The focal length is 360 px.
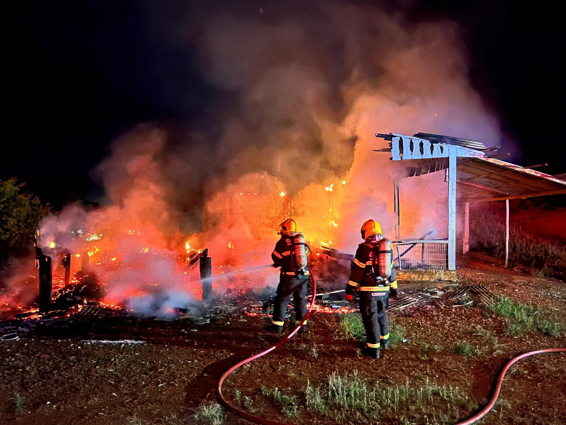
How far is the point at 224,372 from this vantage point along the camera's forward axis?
13.5 ft

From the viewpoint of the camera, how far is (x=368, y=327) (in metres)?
4.82

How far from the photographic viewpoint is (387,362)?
4.54m

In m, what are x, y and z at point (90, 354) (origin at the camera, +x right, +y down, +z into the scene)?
(-2.51, 1.84, 4.73)

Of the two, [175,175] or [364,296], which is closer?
[364,296]

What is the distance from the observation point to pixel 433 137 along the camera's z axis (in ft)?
28.4

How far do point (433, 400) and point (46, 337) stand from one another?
538 centimetres

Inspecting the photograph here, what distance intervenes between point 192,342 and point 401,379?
294 cm

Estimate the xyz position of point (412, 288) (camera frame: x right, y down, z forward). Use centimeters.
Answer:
(300, 176, 825)

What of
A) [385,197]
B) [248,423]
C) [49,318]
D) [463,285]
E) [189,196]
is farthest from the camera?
[189,196]

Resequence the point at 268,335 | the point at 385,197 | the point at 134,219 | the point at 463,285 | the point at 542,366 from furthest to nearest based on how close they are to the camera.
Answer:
the point at 134,219, the point at 385,197, the point at 463,285, the point at 268,335, the point at 542,366

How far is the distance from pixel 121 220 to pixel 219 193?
5.28 metres

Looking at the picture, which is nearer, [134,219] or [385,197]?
[385,197]

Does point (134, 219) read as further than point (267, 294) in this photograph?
Yes

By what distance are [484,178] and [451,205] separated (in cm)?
299

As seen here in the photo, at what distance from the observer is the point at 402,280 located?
8615mm

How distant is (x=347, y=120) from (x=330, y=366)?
1476 cm

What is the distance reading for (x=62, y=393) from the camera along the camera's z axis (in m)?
3.70

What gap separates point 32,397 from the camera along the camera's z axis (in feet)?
11.8

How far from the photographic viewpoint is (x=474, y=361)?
4.52m

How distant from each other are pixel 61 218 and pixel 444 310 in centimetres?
1555

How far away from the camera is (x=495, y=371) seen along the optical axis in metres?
4.19

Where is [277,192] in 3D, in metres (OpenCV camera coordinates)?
(-0.30, -1.11, 20.40)
